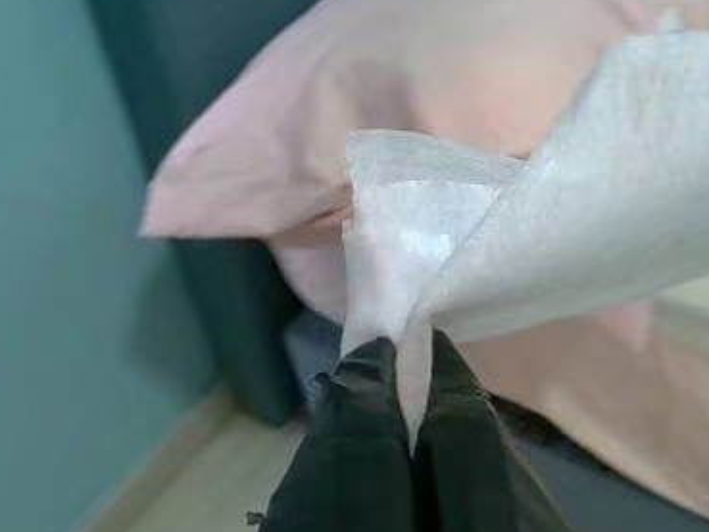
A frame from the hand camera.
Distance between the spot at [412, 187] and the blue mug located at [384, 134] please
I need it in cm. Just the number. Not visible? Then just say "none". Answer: none
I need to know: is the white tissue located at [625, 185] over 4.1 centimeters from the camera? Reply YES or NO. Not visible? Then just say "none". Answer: YES
